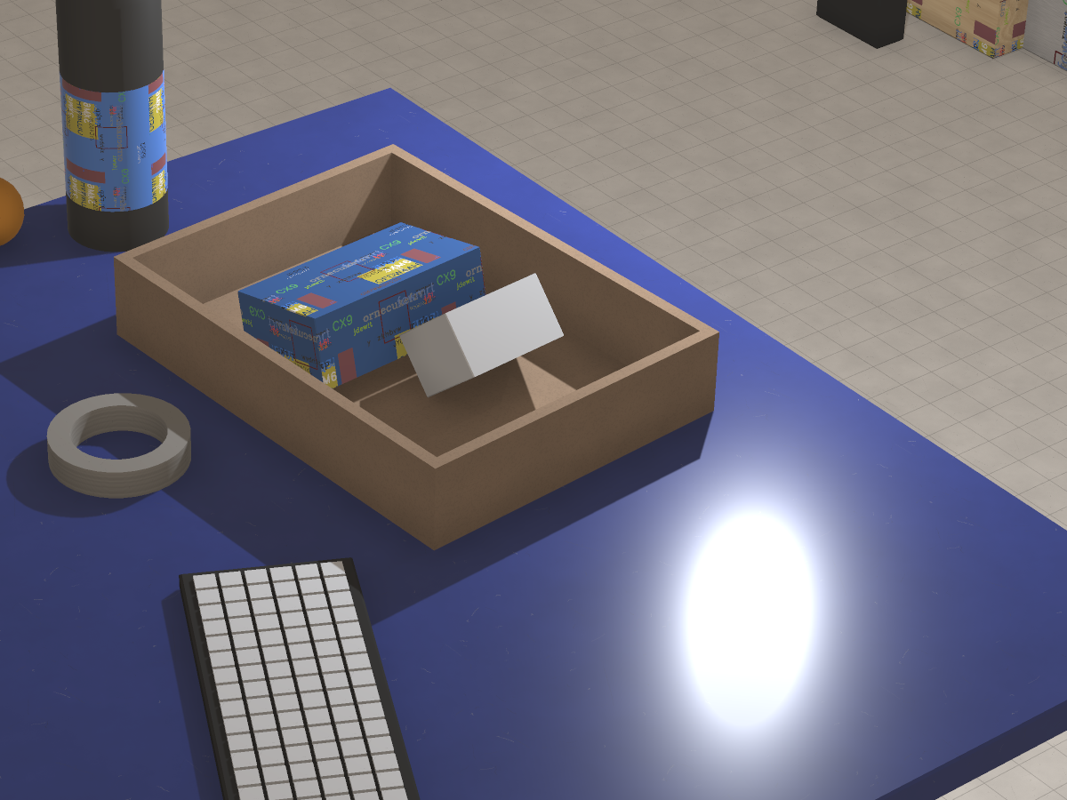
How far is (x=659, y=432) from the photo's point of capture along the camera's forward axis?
2.672m

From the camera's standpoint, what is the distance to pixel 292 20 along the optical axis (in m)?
4.963

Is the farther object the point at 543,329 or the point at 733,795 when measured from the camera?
the point at 543,329

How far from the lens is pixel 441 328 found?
2658mm

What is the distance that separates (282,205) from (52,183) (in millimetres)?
1761

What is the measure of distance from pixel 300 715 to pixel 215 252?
58.6 cm

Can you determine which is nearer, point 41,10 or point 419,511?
point 419,511

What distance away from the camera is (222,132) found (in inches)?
183.77

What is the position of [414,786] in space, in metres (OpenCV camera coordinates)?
(-0.081, 0.263, 2.285)

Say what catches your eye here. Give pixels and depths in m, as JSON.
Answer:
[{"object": "box", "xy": [361, 300], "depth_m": 2.676}]

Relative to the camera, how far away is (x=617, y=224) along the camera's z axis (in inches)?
176.69

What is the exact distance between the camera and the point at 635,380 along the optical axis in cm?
262.1

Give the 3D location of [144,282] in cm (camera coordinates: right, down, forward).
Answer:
(-31.5, -9.5, 271.7)

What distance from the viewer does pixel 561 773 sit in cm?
232.2

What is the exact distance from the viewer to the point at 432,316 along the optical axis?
8.962 ft

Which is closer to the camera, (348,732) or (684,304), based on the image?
(348,732)

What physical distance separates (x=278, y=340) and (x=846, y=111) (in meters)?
2.206

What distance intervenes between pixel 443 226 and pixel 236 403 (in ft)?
0.986
